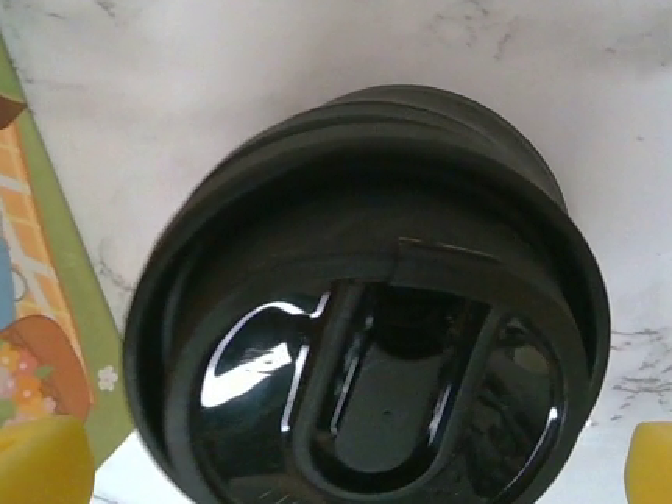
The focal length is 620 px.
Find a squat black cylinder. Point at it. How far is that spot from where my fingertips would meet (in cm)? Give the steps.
Where the fingertips would meet: pixel (359, 449), depth ≈ 9.3 cm
Squat black cylinder: pixel (367, 340), depth ≈ 9.8 cm
Ahead = object depth - fingertip depth = 9.8 - 9.3 = 0.5 cm
Right of the fingertips ≈ 0.1 cm
Down from the fingertips ≈ -1.6 cm
Distance = √(ahead² + right² + down²) = √(0.5² + 0.1² + (-1.6)²) = 1.7 cm
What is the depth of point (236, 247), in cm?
10.1
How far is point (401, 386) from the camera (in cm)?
10.2
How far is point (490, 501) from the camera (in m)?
0.12
